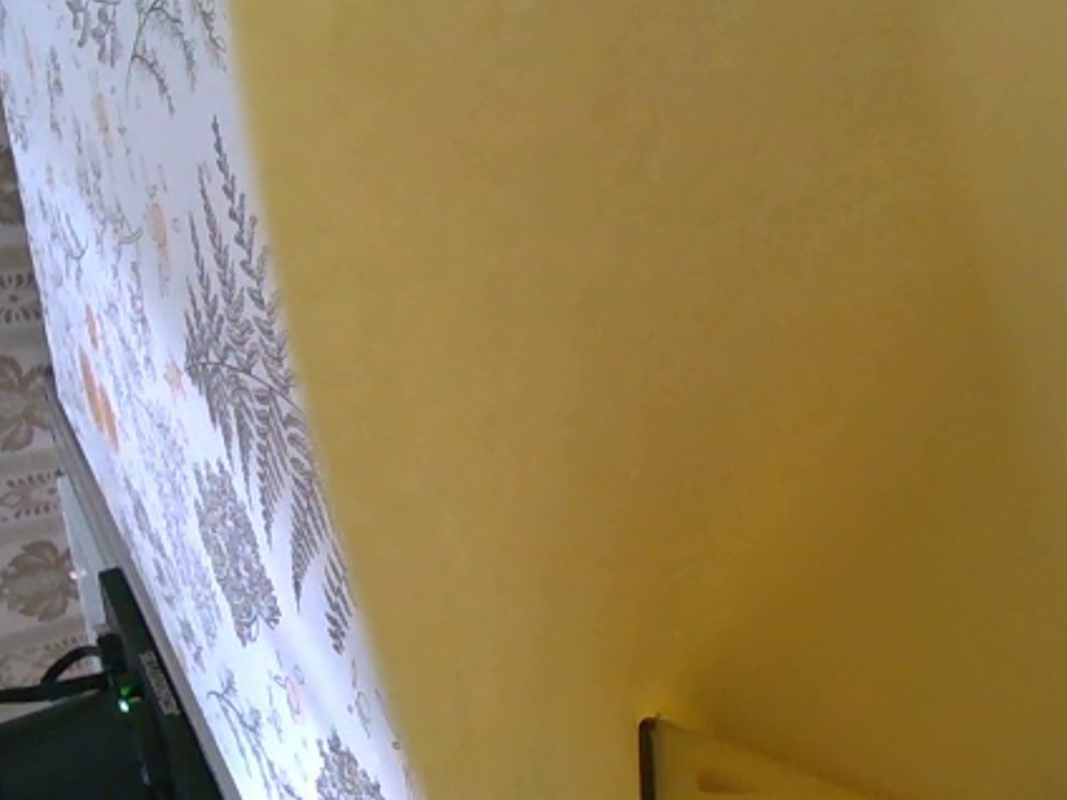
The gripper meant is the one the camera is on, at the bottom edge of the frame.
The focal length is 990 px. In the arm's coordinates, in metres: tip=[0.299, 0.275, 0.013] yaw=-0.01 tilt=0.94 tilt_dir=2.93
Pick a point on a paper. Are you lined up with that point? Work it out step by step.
Paper: pixel (882, 255)
Spot straight below the gripper: (689, 759)
Offset right in the picture ≈ 0.021 m
Offset up in the picture ≈ 0.051 m
Picture right, in the arm's axes = (cos(yaw), sin(yaw)) = (cos(-0.01), sin(-0.01)) = (1.000, -0.010)
Picture up, in the arm's axes = (-sin(yaw), cos(yaw)) = (0.010, 1.000)
Move = offset right × picture right + offset up × picture up = 0.021 × (1.000, -0.010) + 0.051 × (0.010, 1.000) = (0.022, 0.051) m
Goal = tip + move = (0.299, 0.275) + (0.022, 0.051) = (0.321, 0.326) m
Length of the move = √(0.022² + 0.051²) = 0.056 m
Lined up (within 0.02 m)? 0.056 ≥ 0.02, so no
